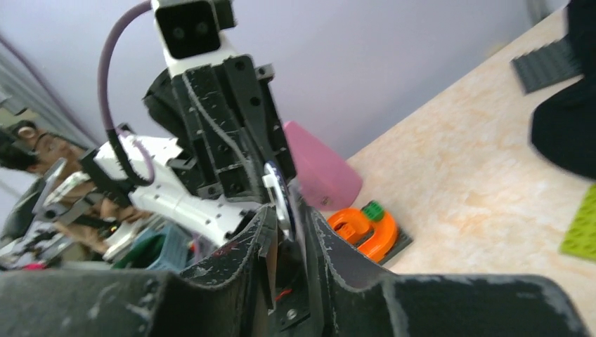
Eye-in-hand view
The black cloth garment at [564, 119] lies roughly 44 cm from the fingertips.
